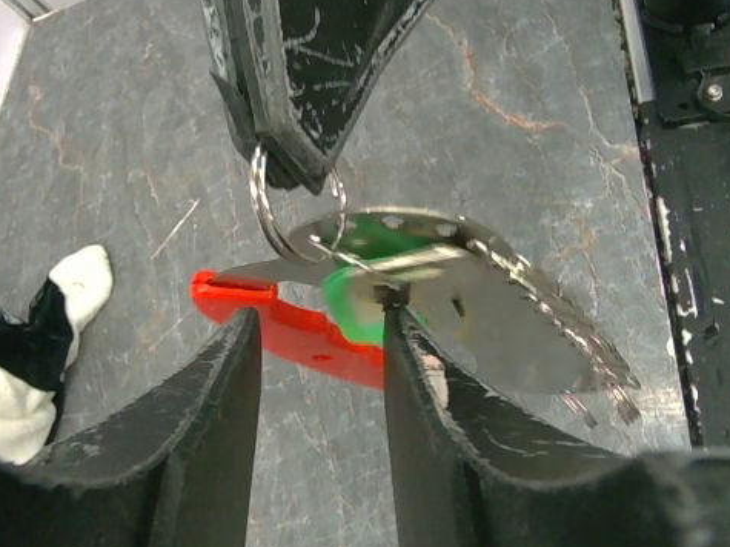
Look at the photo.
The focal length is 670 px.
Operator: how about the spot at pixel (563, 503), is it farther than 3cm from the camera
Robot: yep
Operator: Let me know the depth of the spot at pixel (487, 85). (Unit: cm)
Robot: 53.1cm
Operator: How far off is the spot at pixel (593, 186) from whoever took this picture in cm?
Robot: 46.4cm
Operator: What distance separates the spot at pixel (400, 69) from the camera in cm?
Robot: 57.1cm
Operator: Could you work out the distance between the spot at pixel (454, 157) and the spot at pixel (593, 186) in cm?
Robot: 10.7cm
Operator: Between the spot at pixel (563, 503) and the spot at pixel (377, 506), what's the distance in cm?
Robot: 41.4cm
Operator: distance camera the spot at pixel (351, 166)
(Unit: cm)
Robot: 55.1cm
